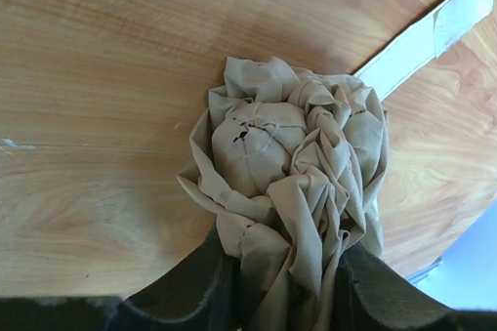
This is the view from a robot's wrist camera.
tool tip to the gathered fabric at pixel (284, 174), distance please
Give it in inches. 1.7
